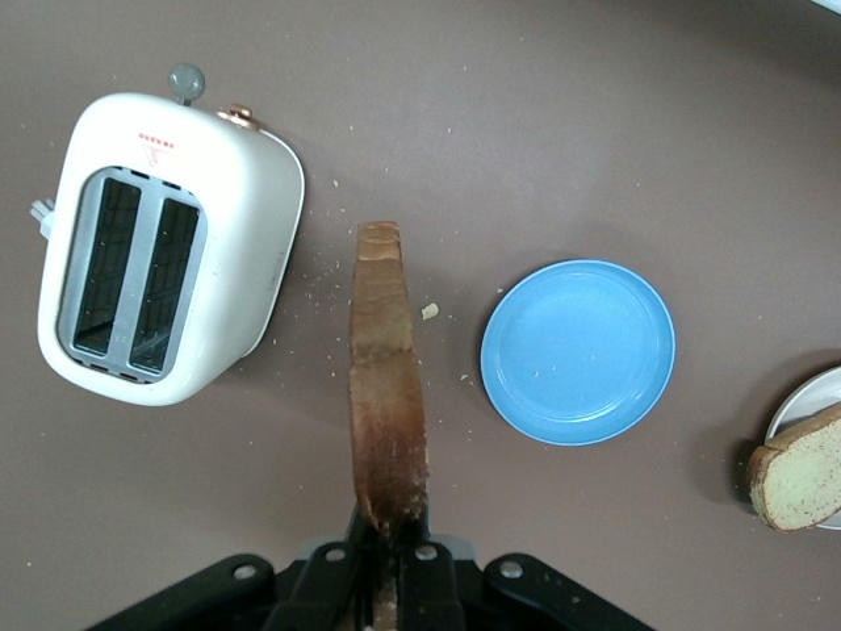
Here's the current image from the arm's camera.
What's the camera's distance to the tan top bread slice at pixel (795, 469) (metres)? I'd say 0.539 m.
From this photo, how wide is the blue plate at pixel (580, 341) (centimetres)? Roughly 19.9 cm.
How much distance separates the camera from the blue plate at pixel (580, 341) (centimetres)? Somewhere near 53.1 cm.
